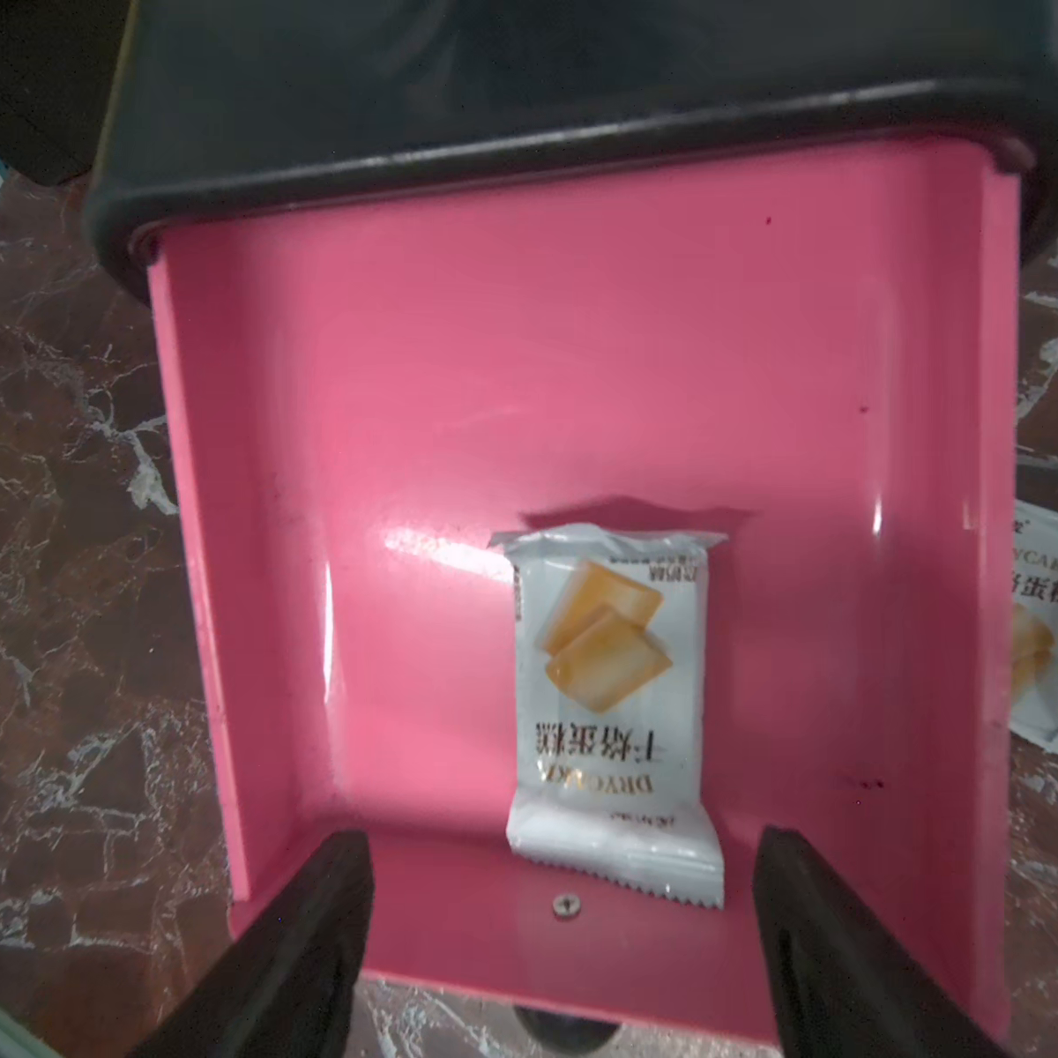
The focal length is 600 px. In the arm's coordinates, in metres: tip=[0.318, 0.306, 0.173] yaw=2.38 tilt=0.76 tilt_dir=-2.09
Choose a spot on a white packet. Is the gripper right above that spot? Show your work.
White packet: at (611, 706)
Going straight down, the gripper lands at: (607, 808)
Gap right in the image: about 0.003 m
Gap up in the image: about 0.022 m
Image right, in the arm's axes = (cos(yaw), sin(yaw)) = (cos(2.38), sin(2.38)) = (-0.724, 0.690)
Image up, in the arm's axes = (-sin(yaw), cos(yaw)) = (-0.690, -0.724)
Move = gap right * image right + gap up * image up = 0.003 * (-0.724, 0.690) + 0.022 * (-0.690, -0.724) = (-0.017, -0.014) m
Goal = tip + move = (0.318, 0.306) + (-0.017, -0.014) = (0.301, 0.292) m
Length of the move = sqrt((-0.017)^2 + (-0.014)^2) = 0.022 m
Lined up (within 0.02 m)? 0.022 >= 0.02, so no
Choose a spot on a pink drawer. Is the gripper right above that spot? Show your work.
Pink drawer: at (462, 368)
Going straight down, the gripper lands at: (607, 808)
Gap right in the image: about -0.032 m
Gap up in the image: about 0.099 m
Image right, in the arm's axes = (cos(yaw), sin(yaw)) = (cos(2.38), sin(2.38)) = (-0.724, 0.690)
Image up, in the arm's axes = (-sin(yaw), cos(yaw)) = (-0.690, -0.724)
Move = gap right * image right + gap up * image up = -0.032 * (-0.724, 0.690) + 0.099 * (-0.690, -0.724) = (-0.045, -0.094) m
Goal = tip + move = (0.318, 0.306) + (-0.045, -0.094) = (0.273, 0.212) m
Length of the move = sqrt((-0.045)^2 + (-0.094)^2) = 0.104 m
Lined up (within 0.02 m)? 0.104 >= 0.02, so no
